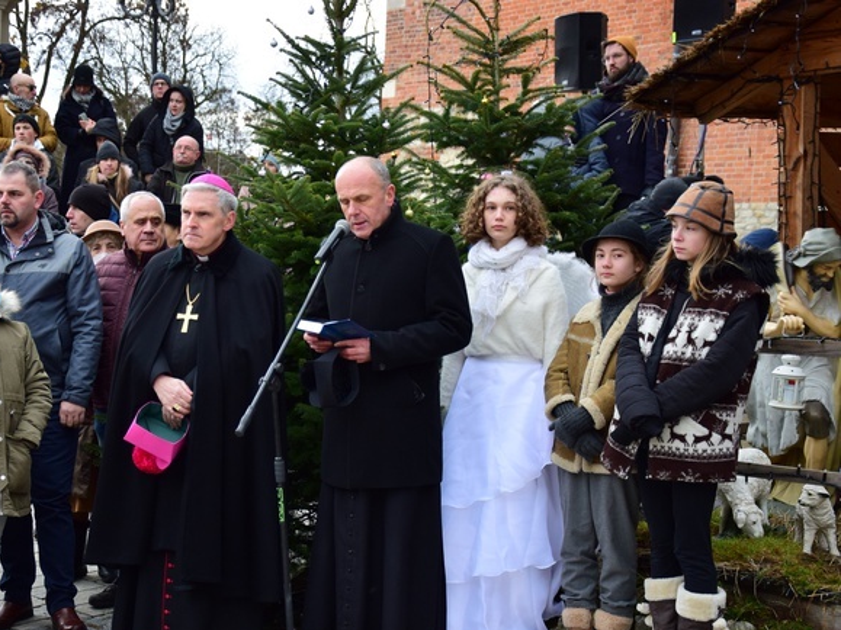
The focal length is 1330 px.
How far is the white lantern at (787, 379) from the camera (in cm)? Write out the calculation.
Edge pixels: (789, 354), (786, 410)
Real span ≈ 27.9 cm
Span in pixels = sqrt((789 - 786)^2 + (410 - 354)^2) = 56 px
Depth = focal length * real span / span in pixels = 1330 * 27.9 / 56 = 662.6 cm
